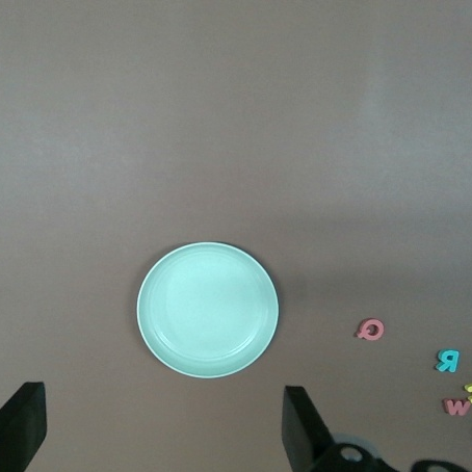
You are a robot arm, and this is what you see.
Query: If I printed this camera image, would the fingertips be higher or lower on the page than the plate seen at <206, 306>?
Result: Lower
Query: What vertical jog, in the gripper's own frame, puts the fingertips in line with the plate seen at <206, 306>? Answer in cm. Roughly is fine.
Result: Down by 5 cm
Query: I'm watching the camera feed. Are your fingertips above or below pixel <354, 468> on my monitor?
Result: Above
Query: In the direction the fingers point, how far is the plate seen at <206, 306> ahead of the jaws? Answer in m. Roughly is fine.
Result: 0.42 m
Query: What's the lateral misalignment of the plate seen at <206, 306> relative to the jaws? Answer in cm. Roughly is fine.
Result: Right by 3 cm
